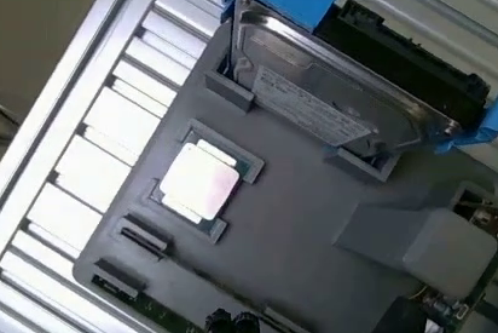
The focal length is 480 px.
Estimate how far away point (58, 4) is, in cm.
116.9
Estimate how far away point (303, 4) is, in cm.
16.8
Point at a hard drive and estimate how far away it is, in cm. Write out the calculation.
Location: (355, 85)
Edge pixels: (234, 9), (446, 139)
Size in pixels = sqrt((446 - 234)**2 + (139 - 9)**2) = 249 px
Real size ~ 9.8 cm
Depth = focal length * real size / size in pixels = 480 * 9.8 / 249 = 18.9 cm
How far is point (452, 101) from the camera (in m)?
0.170
